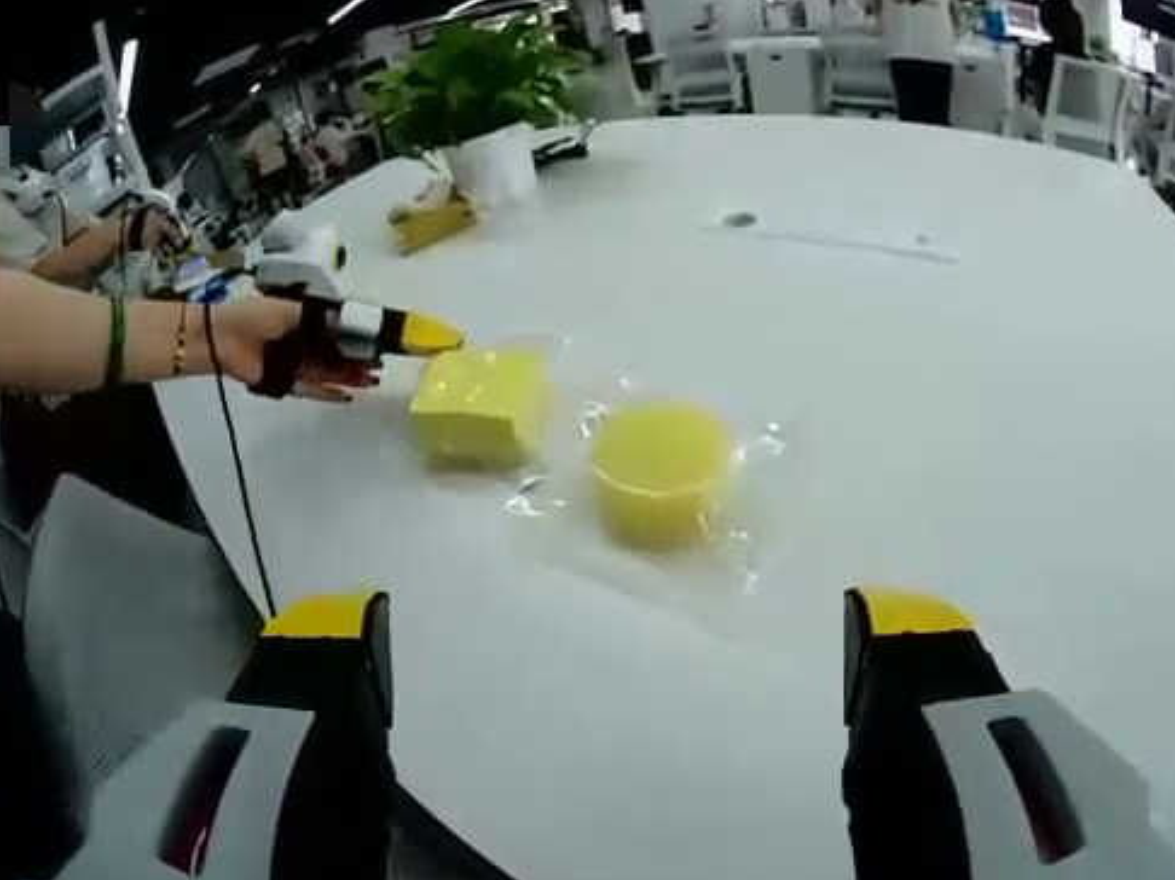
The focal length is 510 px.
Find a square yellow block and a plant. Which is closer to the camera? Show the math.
Square yellow block: at (482, 402), depth ~ 33.3 cm
Plant: at (472, 73), depth ~ 66.0 cm
Comparison: 33.3 < 66.0
Answer: square yellow block
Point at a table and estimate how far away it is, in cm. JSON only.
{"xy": [999, 383], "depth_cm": 29.0}
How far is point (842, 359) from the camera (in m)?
0.350
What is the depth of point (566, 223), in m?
0.676
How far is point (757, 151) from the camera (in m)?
0.785
